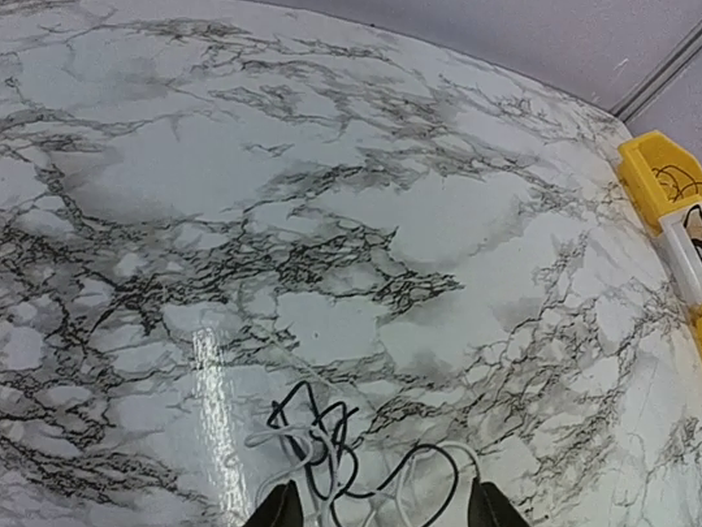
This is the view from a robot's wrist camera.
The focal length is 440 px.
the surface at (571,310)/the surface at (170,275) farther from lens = The surface at (571,310)
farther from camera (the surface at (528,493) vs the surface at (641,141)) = The surface at (641,141)
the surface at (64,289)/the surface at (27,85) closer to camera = The surface at (64,289)
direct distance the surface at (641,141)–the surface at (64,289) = 63.2 cm
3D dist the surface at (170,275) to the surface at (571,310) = 28.8 cm
